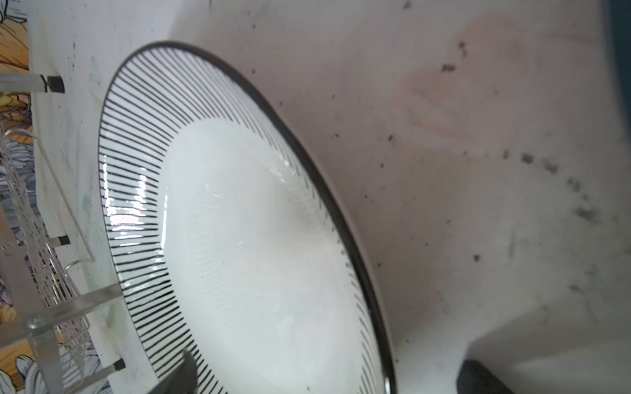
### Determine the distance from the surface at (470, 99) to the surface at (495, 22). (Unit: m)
Around 0.017 m.

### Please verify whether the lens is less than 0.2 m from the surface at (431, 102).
yep

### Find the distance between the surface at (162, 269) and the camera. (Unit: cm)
Maybe 19.2 cm.

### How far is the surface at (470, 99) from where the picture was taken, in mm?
Roughly 77 mm from the viewpoint.

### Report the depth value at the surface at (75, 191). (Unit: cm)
Around 39.5 cm.

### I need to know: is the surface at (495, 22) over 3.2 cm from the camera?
yep

